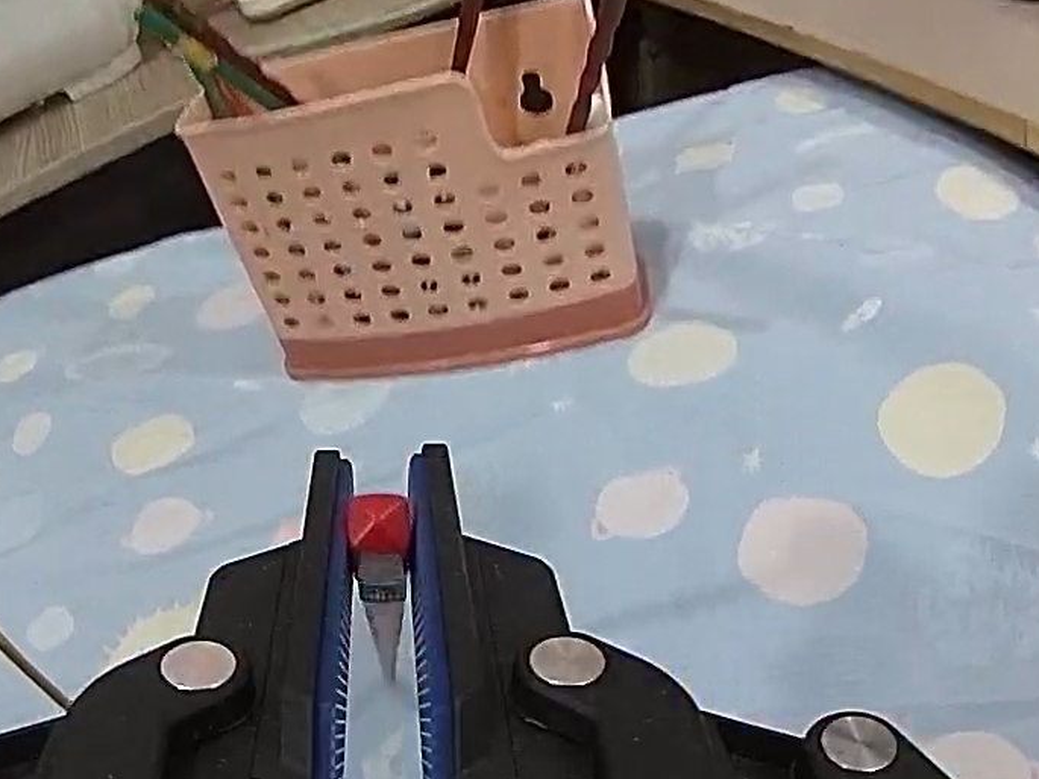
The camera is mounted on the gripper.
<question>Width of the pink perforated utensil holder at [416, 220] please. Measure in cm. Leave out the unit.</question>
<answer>17.9</answer>
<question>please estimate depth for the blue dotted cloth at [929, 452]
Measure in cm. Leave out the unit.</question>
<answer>30.5</answer>
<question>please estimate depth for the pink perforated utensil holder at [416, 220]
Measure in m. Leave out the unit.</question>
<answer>0.407</answer>
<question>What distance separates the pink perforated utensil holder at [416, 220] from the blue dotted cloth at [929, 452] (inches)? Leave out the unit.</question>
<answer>9.2</answer>
